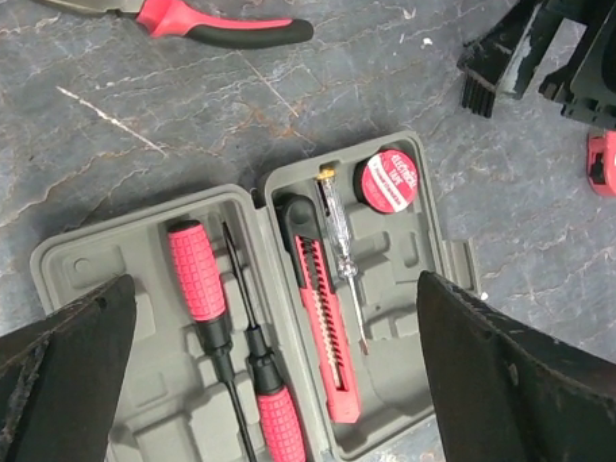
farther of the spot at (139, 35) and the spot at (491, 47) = spot at (491, 47)
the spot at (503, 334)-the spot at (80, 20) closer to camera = spot at (503, 334)
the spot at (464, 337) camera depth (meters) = 0.113
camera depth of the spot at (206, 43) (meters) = 0.301
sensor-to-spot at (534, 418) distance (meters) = 0.084
